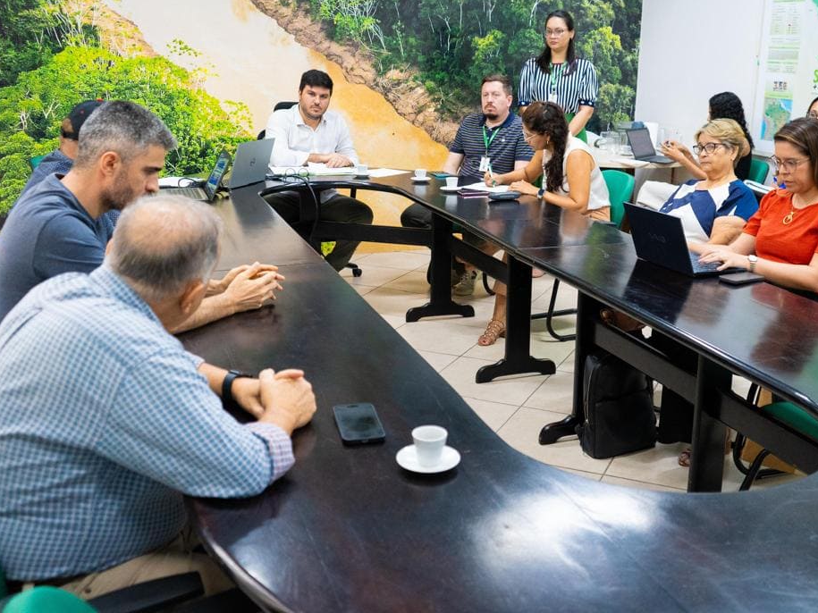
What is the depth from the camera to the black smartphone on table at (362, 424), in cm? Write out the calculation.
Edges: (335, 424), (382, 424)
Real size across the view ≈ 9.1 cm
Size in the image = 382 − 335 = 47 px
Focal length ≈ 810 px
Depth = focal length × real size / size in the image = 810 × 9.1 / 47 = 156.8 cm
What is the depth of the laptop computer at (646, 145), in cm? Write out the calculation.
Edges: (625, 131), (673, 161)
Real size across the view ≈ 41.1 cm
Size in the image = √((673 − 625)² + (161 − 131)²) = 57 px
Depth = focal length × real size / size in the image = 810 × 41.1 / 57 = 584.1 cm
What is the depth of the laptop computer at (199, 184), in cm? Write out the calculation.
Edges: (159, 191), (231, 158)
Real size across the view ≈ 39.2 cm
Size in the image = √((231 − 159)² + (191 − 158)²) = 79 px
Depth = focal length × real size / size in the image = 810 × 39.2 / 79 = 401.9 cm
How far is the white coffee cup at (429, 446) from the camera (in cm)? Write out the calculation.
Edges: (429, 425), (429, 467)
Real size across the view ≈ 7.2 cm
Size in the image = 467 − 425 = 42 px
Depth = focal length × real size / size in the image = 810 × 7.2 / 42 = 138.9 cm
